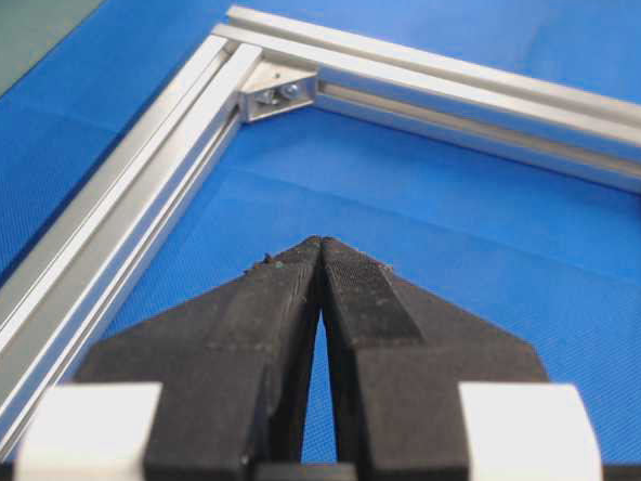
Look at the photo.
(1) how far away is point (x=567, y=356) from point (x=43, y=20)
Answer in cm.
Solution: 32.7 cm
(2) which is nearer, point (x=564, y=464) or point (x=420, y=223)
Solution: point (x=564, y=464)
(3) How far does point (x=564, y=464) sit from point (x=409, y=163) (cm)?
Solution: 27.4 cm
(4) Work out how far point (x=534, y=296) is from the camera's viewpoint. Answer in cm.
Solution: 28.2 cm
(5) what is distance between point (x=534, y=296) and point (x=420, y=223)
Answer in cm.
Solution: 5.7 cm
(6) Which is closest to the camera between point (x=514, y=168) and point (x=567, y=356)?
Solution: point (x=567, y=356)
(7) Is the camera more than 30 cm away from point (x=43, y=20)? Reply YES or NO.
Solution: YES
